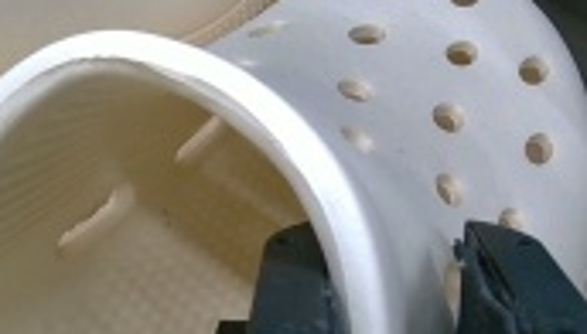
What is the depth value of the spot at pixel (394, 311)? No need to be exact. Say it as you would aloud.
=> Nine centimetres
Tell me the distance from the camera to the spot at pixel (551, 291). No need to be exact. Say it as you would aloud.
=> Eight centimetres
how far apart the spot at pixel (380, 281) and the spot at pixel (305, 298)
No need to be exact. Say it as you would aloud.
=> One centimetre
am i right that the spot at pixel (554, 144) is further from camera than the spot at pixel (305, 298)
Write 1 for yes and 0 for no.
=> 1
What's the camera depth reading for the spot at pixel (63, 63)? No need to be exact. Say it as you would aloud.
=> Ten centimetres
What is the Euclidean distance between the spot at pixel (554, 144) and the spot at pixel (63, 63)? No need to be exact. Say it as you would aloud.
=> Eleven centimetres
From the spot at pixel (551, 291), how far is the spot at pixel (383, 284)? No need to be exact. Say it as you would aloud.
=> Two centimetres
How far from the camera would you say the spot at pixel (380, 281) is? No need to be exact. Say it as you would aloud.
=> Nine centimetres
